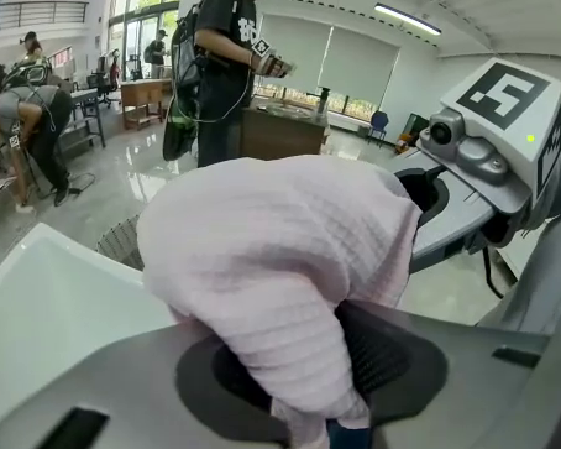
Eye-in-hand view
Question: What distance is the spot at pixel 240,62 from the camera at? Round it.
Answer: 0.6 meters.

Question: What distance is the spot at pixel 319,81 from the camera at? Round it.
Answer: 3.8 meters.

Question: What distance is the spot at pixel 152,194 from the camera at? Round it.
Answer: 1.4 meters.

Question: What distance is the spot at pixel 139,188 from the camera at? Round it.
Answer: 1.5 meters.

